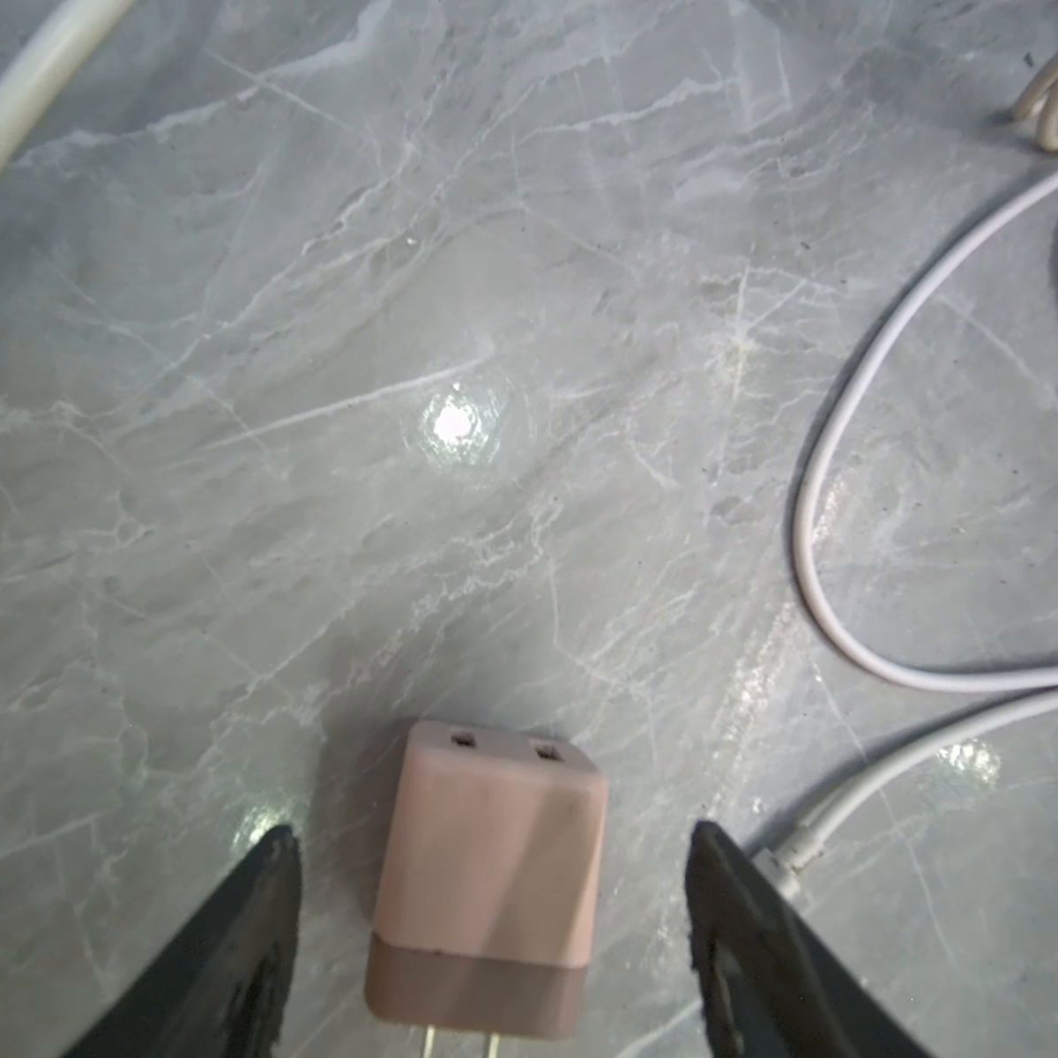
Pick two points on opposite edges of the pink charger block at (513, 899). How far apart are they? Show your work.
Real size: about 4.0 cm
Edge pixels: (380, 882), (595, 911)
Apparent size = sqrt((595 - 380)^2 + (911 - 882)^2) = 217 px
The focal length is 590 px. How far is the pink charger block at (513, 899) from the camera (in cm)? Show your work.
Depth = focal length * real size / apparent size = 590 * 4.0 / 217 = 10.9 cm
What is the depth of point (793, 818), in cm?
14.4
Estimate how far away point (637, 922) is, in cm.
13.8
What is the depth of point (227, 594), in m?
0.13
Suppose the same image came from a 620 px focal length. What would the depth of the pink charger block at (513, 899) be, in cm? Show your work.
Depth = focal length * real size / apparent size = 620 * 4.0 / 217 = 11.4 cm
